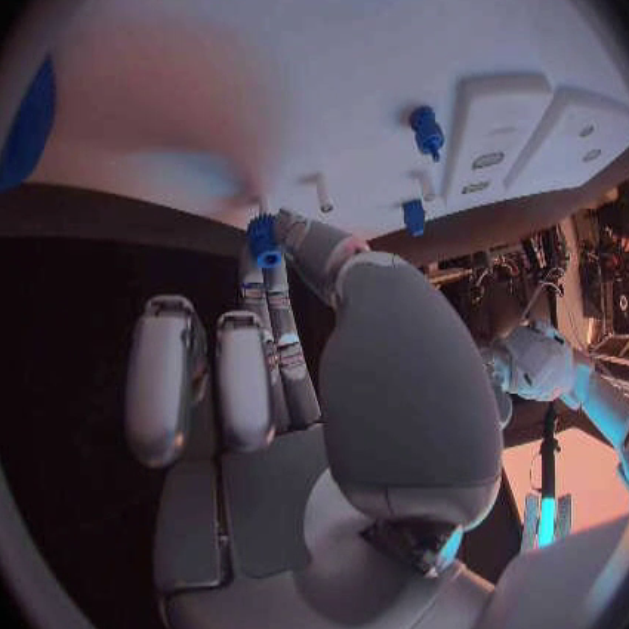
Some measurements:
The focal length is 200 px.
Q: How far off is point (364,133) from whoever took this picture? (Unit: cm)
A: 8.3
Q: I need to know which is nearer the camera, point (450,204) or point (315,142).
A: point (315,142)
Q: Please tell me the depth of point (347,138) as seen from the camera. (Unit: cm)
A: 8.5
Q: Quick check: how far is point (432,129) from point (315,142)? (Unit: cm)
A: 5.9
